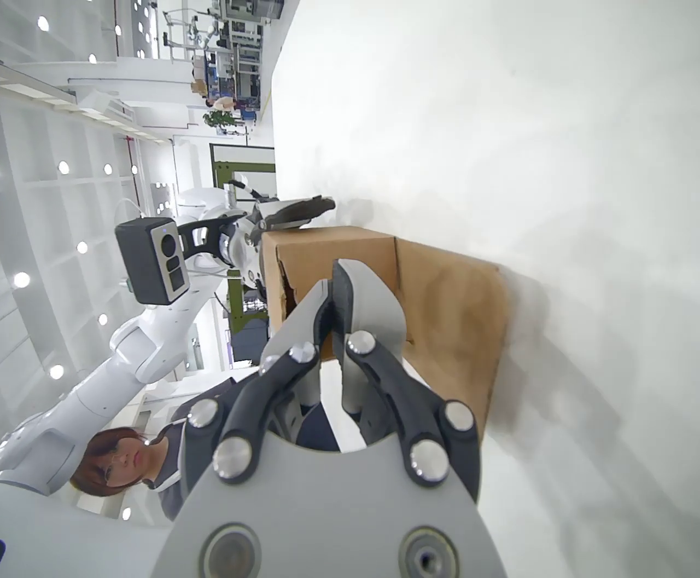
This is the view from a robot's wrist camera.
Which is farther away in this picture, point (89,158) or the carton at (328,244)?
point (89,158)
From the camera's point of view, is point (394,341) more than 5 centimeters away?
yep
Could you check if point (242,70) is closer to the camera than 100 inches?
nope
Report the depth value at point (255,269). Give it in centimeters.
25.7 centimeters
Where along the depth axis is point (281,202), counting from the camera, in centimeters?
19.3 centimeters
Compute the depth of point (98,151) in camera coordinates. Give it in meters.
4.769 meters
